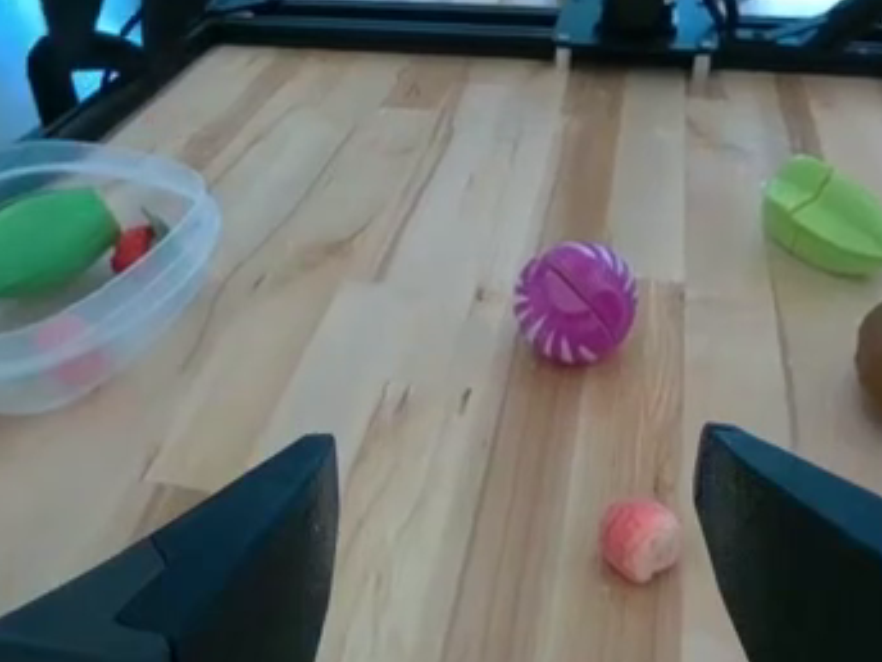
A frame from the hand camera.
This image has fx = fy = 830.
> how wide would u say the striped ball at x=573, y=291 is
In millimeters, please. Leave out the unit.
52
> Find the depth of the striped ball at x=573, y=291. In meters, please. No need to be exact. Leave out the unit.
0.36
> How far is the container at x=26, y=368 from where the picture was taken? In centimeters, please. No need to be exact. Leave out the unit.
34
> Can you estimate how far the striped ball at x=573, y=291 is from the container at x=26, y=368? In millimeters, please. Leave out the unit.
229
